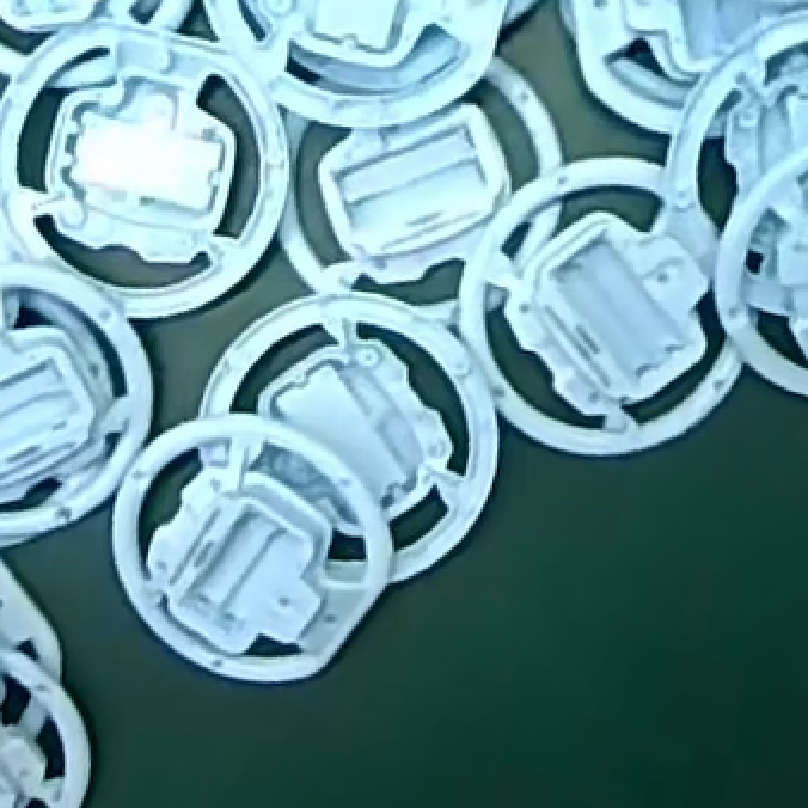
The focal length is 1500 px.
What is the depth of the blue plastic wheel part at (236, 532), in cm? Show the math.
Edges: (112, 551), (395, 553)
Real span ≈ 10.3 cm
Apparent span = sqrt((395 - 112)^2 + (553 - 551)^2) = 283 px
Distance from the camera = focal length * real span / apparent span = 1500 * 10.3 / 283 = 54.6 cm
